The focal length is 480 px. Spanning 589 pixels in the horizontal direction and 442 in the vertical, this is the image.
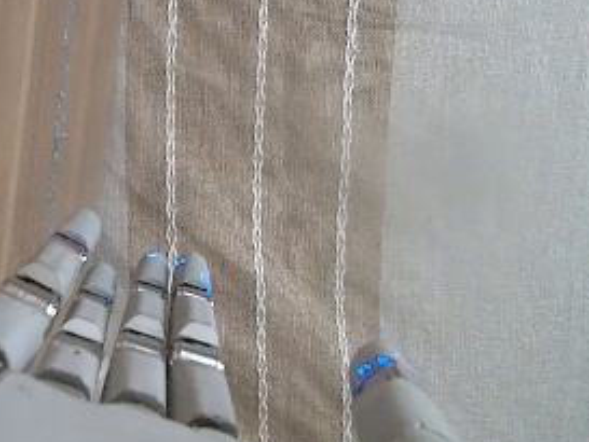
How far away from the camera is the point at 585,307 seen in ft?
2.315

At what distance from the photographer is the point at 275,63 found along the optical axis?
597mm

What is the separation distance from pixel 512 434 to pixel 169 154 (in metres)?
0.550

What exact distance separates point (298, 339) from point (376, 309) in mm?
105

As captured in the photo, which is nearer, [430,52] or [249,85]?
[249,85]

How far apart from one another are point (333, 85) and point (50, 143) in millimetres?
405

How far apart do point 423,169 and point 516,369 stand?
26.8 centimetres

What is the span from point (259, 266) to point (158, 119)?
199mm

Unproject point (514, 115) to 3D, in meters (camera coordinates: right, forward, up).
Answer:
(0.249, 0.678, 0.110)

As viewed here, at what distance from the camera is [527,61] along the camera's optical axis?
0.683m

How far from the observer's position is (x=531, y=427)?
0.689 meters

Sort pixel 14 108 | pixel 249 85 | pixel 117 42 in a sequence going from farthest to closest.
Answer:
pixel 249 85, pixel 117 42, pixel 14 108

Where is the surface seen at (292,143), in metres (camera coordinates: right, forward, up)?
(-0.009, 0.602, 0.082)

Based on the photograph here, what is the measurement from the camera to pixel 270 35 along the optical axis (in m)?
0.596

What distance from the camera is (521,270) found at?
682 mm

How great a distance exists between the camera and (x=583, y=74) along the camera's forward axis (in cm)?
70.2

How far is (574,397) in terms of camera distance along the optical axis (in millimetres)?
703

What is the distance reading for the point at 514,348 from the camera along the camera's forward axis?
681mm

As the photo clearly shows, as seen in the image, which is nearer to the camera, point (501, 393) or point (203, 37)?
point (203, 37)

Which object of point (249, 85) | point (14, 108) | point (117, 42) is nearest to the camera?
point (14, 108)

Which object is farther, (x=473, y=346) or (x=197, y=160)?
(x=473, y=346)

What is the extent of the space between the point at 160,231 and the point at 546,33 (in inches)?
19.92

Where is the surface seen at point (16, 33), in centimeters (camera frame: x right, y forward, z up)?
(-11.8, 19.3, 7.4)
